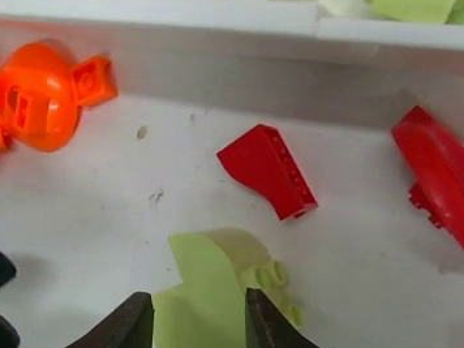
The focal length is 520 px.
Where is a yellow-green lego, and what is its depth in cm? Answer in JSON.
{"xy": [201, 314], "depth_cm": 16.5}
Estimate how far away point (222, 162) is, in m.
0.177
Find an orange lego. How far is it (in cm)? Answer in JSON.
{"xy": [29, 101], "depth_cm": 20.7}
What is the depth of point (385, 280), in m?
0.169
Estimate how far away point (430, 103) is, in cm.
15.8
